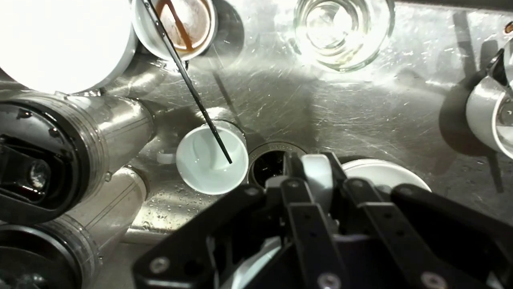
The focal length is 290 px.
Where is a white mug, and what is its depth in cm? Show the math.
Location: (211, 176)
Edges: (178, 171), (246, 147)
Apparent span = sqrt((246 - 178)^2 + (171 - 147)^2) = 72 px
Actual span: about 8.9 cm
Distance from the camera = focal length * actual span / apparent span = 290 * 8.9 / 72 = 35.8 cm
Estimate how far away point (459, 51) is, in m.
0.37
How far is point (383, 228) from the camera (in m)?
0.09
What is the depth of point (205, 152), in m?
0.39
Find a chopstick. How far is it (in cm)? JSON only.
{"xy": [173, 54], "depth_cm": 31.6}
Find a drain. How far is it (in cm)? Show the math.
Location: (266, 157)
Edges: (248, 175), (293, 145)
Apparent span = sqrt((293 - 248)^2 + (175 - 145)^2) = 54 px
Actual span: about 8.1 cm
Distance from the camera = focal length * actual span / apparent span = 290 * 8.1 / 54 = 43.5 cm
